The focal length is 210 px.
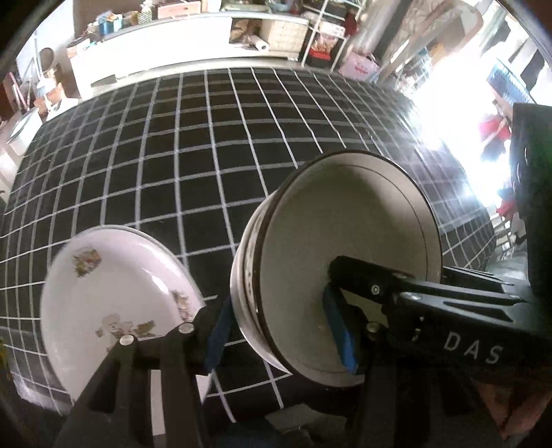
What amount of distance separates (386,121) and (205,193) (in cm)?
42.9

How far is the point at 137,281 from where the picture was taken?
0.149 m

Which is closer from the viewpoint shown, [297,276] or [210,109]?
[297,276]

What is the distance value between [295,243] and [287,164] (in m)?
0.184

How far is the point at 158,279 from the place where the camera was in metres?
0.153

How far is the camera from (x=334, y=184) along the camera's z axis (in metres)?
0.109

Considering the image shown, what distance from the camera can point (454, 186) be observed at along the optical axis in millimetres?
380

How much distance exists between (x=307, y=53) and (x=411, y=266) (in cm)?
180.1

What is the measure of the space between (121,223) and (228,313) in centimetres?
18.2

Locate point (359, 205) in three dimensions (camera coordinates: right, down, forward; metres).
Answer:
(0.046, -0.015, 0.115)

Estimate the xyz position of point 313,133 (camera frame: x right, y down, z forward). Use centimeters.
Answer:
(5.6, -15.5, 30.8)

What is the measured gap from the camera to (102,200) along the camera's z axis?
0.624ft

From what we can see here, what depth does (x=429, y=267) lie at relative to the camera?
0.336ft

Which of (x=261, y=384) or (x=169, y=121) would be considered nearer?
(x=261, y=384)

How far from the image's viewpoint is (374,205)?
0.113 metres

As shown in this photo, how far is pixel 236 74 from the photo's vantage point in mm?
344

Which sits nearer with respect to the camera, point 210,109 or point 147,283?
point 147,283

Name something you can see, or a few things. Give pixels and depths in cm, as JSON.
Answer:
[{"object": "tablecloth", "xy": [145, 165], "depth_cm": 22.1}, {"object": "plate", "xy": [114, 293], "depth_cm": 14.0}]
